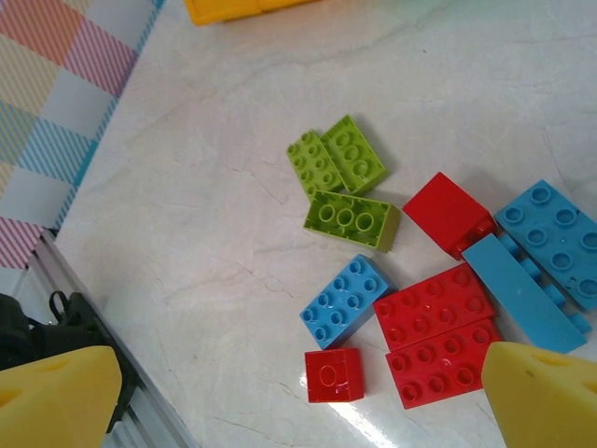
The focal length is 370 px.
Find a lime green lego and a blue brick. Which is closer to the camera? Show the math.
Lime green lego: at (367, 223), depth ≈ 25.9 cm
Blue brick: at (556, 233), depth ≈ 18.6 cm
Depths: 18.6 < 25.9
Closer: blue brick
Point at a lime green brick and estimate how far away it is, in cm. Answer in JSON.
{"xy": [312, 163], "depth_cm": 30.6}
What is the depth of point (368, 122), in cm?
29.4
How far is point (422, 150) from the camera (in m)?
0.261
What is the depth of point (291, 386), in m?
0.274
